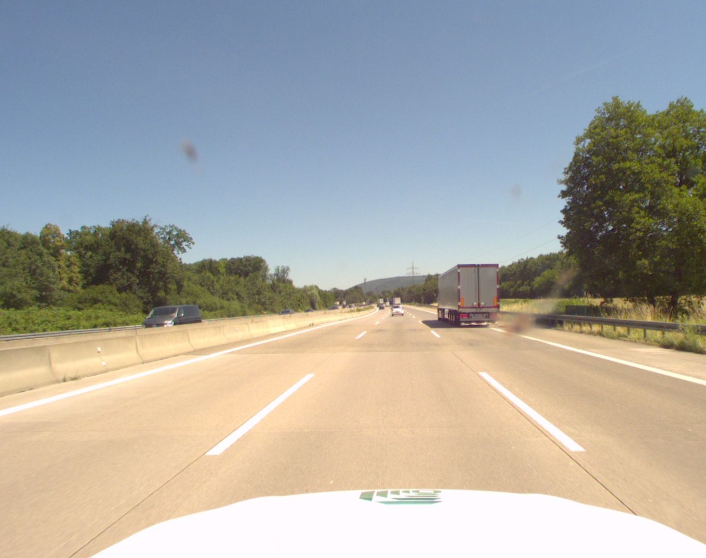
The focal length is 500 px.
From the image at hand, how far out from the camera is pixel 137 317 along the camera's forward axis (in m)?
66.4

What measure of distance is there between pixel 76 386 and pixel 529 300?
47153mm

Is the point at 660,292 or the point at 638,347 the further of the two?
the point at 660,292

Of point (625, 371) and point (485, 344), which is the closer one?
point (625, 371)

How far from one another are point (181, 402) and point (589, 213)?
2640 cm

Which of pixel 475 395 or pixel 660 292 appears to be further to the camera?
pixel 660 292

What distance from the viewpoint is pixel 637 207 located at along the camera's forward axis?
25866 millimetres

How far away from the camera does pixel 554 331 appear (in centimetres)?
2485

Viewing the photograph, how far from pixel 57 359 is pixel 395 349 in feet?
31.0

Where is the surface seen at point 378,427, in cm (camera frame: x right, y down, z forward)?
(36, 184, 623)

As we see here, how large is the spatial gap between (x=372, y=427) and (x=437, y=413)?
120 centimetres

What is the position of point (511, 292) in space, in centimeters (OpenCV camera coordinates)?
(969, 80, 2963)

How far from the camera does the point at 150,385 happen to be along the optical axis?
10326mm

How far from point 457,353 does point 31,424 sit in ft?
35.9

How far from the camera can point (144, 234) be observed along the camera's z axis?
83.2 metres

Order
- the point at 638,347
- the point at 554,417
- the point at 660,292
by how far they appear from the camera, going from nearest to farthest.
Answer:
1. the point at 554,417
2. the point at 638,347
3. the point at 660,292

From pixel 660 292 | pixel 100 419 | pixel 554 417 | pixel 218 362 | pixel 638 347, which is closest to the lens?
pixel 554 417

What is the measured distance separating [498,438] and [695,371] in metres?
7.31

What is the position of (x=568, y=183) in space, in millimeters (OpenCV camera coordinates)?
(13793, -5926, 31106)

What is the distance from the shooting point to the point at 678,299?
92.3ft

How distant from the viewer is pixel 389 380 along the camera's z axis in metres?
9.98

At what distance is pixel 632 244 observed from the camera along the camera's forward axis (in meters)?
27.8

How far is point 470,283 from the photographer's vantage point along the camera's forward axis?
30045 millimetres
